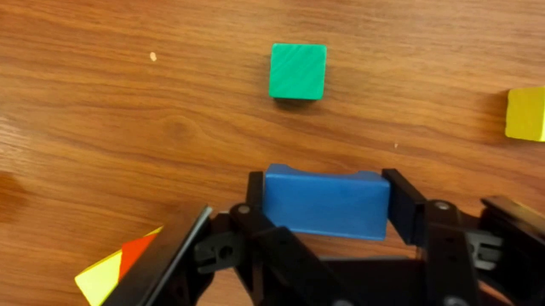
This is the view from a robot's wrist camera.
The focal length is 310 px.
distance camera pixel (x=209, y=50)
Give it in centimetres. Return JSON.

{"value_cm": 21.5}

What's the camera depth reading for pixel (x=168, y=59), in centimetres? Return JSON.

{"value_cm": 21.9}

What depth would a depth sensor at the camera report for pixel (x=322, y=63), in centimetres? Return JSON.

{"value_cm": 17.8}

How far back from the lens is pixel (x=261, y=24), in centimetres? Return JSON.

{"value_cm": 20.9}

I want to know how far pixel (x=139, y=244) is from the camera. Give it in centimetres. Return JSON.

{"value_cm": 21.2}

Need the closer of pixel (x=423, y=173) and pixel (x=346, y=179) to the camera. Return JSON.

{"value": "pixel (x=346, y=179)"}

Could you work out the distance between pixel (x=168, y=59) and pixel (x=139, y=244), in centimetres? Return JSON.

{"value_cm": 12.9}

